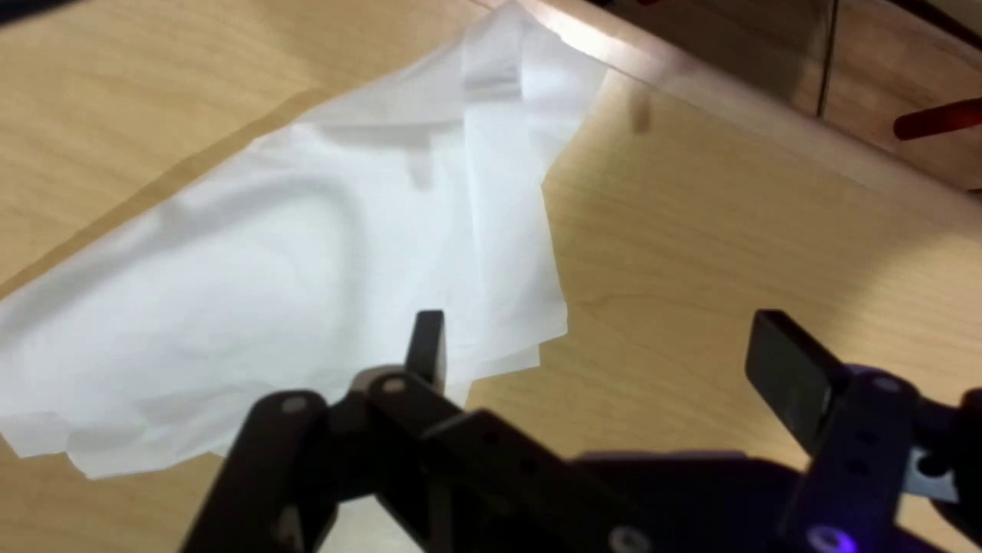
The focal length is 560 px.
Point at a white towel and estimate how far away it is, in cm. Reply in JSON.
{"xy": [331, 245], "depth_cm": 22.6}
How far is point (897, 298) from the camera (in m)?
0.291
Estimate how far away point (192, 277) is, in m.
0.216
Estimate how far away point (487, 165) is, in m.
0.238
